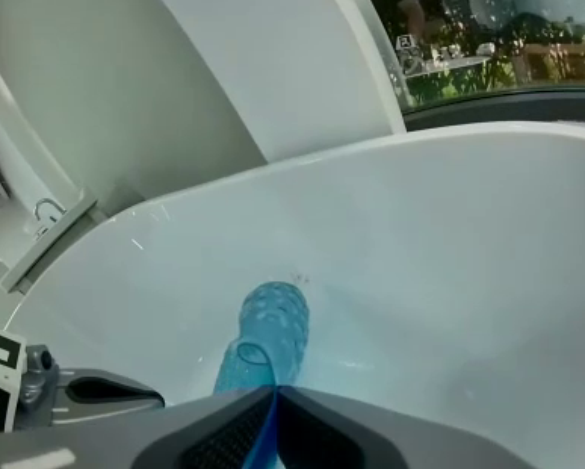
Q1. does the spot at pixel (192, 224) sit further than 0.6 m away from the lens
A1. No

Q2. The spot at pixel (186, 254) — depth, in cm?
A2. 53.6 cm

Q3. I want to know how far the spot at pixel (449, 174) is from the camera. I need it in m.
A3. 0.212 m

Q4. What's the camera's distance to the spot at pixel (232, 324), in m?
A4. 0.612 m

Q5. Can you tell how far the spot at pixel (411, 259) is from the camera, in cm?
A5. 28.4 cm

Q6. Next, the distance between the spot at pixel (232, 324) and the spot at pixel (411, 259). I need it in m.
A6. 0.521 m

